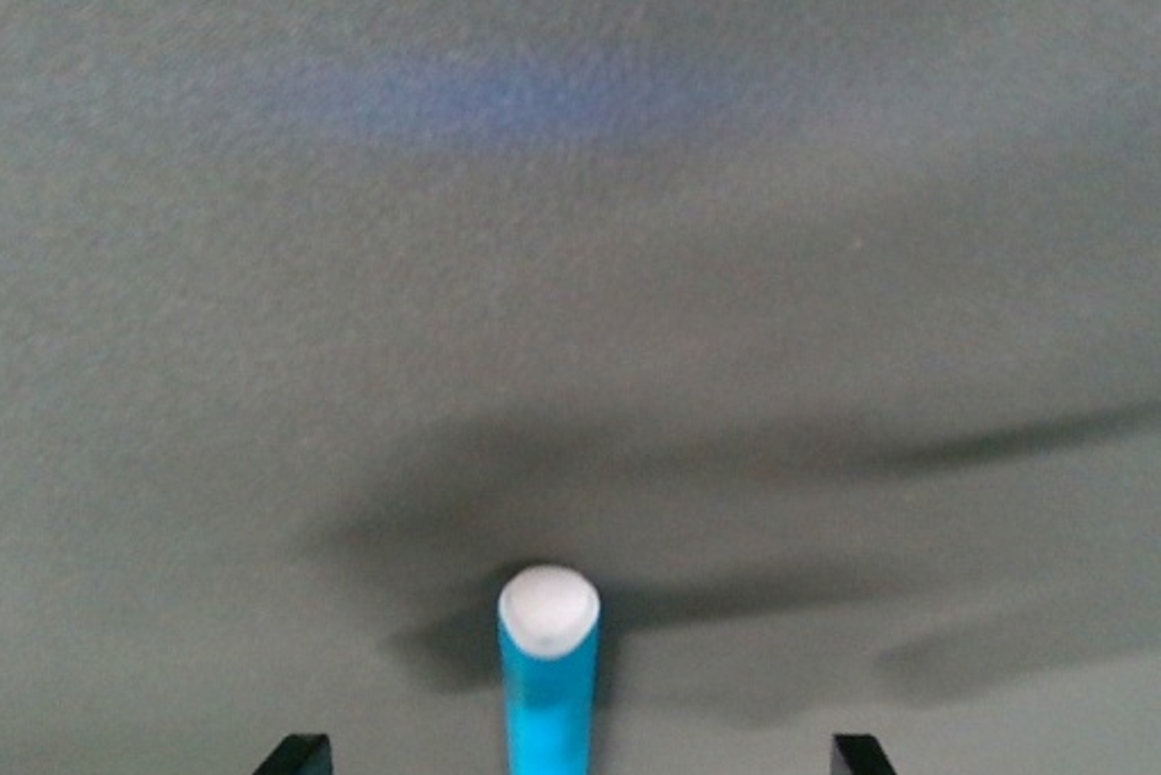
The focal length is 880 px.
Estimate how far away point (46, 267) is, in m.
0.10
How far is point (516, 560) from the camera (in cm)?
14.2
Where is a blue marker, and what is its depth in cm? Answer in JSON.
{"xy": [548, 603], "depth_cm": 13.7}
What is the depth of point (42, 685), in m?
0.18
